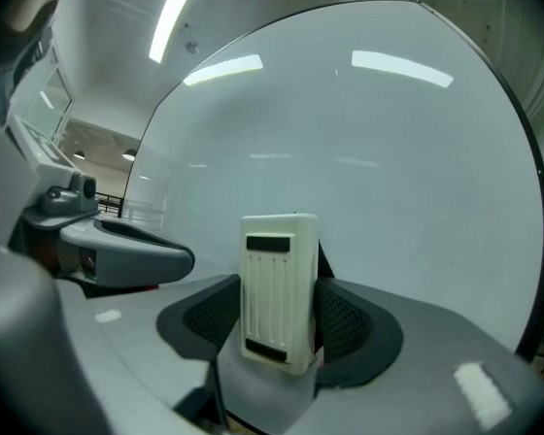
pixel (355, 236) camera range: 0.12 m
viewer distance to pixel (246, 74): 0.23 m
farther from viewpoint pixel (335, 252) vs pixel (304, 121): pixel (304, 121)
